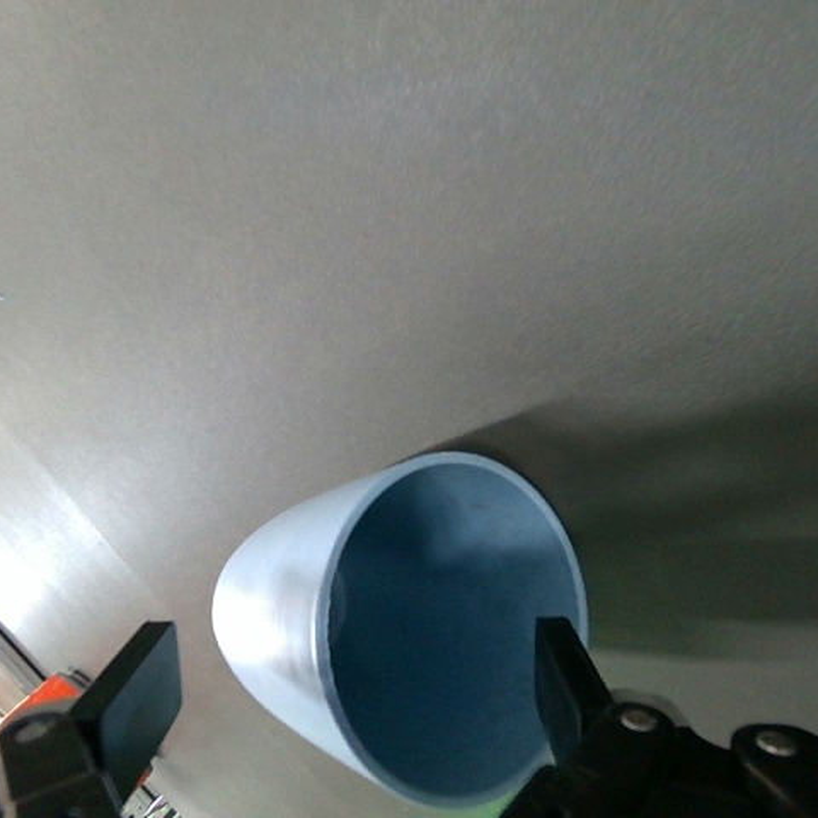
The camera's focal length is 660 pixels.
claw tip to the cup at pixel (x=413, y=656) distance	40 millimeters.
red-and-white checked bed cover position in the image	No red-and-white checked bed cover visible.
